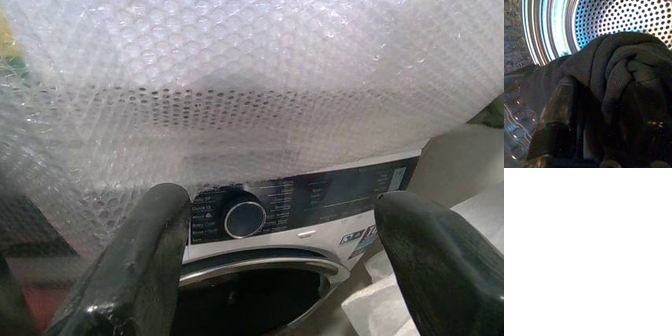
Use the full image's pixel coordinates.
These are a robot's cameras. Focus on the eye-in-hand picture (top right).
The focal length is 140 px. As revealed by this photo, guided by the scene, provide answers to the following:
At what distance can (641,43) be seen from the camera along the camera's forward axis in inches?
3.49

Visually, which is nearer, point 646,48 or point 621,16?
point 646,48

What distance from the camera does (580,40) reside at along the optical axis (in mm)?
460

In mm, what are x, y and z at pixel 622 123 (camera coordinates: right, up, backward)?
(19, -21, -79)

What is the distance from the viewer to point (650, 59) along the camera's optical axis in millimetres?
76

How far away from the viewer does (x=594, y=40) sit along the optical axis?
91 millimetres

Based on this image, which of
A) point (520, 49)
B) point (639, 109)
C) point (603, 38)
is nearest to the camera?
point (639, 109)

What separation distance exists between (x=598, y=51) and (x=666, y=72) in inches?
1.45

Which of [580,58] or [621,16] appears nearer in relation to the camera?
[580,58]

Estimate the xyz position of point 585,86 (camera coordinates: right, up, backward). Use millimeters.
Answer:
(-2, -1, -87)

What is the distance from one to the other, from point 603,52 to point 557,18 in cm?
41.2

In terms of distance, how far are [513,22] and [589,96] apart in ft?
1.314

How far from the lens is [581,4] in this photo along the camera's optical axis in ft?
1.418

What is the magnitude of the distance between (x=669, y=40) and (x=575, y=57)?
400mm

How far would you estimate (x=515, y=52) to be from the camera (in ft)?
1.266

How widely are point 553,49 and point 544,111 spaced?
0.414 m

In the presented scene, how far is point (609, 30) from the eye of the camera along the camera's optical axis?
0.437 m

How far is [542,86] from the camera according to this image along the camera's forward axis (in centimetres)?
12.1

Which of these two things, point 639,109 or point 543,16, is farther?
point 543,16

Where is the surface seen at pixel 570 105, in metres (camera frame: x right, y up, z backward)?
(-0.008, -0.010, -0.064)

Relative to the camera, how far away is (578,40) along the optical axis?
461mm

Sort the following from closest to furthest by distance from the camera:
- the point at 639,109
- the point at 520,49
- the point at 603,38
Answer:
the point at 639,109, the point at 603,38, the point at 520,49

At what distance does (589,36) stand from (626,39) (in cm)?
38.9
